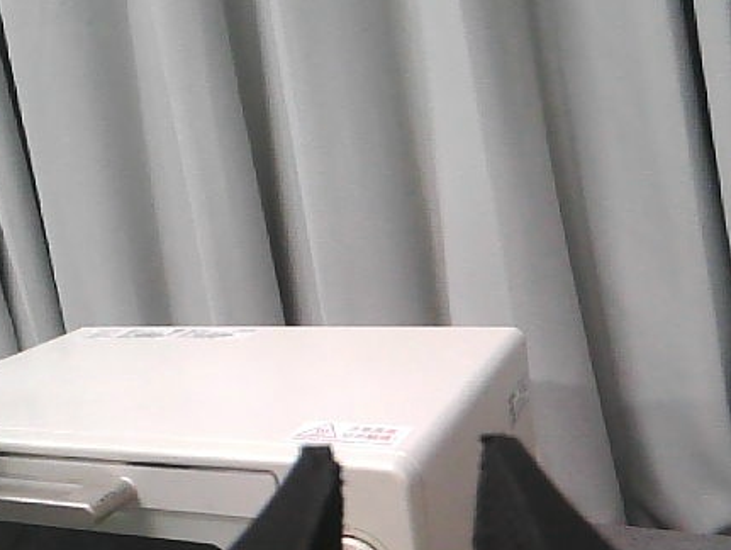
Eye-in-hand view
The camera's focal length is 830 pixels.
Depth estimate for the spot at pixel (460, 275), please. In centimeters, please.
70.0 centimeters
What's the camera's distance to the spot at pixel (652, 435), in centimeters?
67.8 centimeters
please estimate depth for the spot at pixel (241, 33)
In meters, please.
0.769 meters
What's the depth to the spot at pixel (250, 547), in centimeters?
8.5 centimeters
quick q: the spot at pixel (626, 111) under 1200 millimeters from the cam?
Yep
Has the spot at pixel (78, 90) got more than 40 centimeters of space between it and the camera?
Yep
